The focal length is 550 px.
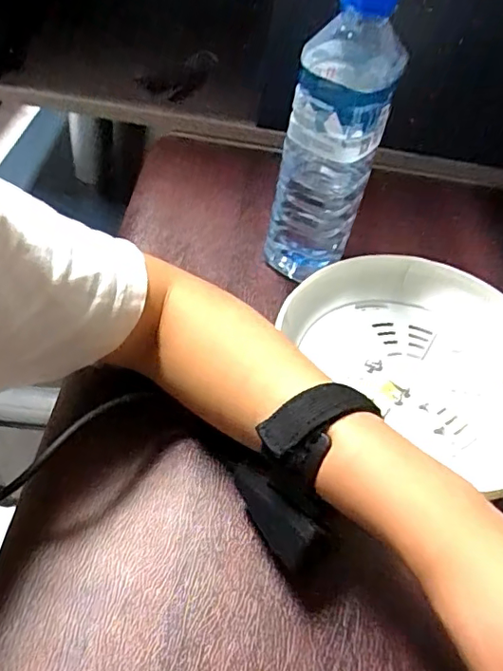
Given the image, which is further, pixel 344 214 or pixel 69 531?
pixel 344 214

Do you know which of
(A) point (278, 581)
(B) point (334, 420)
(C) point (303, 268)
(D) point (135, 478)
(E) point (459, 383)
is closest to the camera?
(B) point (334, 420)

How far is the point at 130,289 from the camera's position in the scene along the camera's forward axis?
311 mm

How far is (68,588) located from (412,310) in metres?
0.333

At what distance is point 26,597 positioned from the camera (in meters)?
0.290

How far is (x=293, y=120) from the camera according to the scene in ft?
1.320

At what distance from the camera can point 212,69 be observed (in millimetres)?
636

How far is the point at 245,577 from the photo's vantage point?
314 mm

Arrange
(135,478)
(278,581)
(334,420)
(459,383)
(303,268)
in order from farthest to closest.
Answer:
1. (303,268)
2. (459,383)
3. (135,478)
4. (278,581)
5. (334,420)

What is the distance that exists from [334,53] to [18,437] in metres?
0.396

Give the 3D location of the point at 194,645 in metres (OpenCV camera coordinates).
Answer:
(-0.031, 0.171, 0.286)

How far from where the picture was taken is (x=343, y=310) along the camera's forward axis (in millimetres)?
464

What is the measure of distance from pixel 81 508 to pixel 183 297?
14.8 cm

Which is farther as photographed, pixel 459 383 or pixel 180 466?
pixel 459 383

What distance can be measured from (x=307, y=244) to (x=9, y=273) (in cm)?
27.2

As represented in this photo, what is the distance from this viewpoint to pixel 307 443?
0.879 feet

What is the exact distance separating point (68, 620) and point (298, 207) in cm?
33.7

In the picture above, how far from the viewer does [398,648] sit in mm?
301

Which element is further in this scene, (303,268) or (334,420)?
(303,268)

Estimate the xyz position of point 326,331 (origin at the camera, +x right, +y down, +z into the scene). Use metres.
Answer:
(0.059, -0.002, 0.441)

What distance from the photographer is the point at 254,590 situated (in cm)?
30.9

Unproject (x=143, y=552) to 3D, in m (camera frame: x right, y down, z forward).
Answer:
(-0.065, 0.131, 0.317)

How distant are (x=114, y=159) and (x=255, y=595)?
516 mm
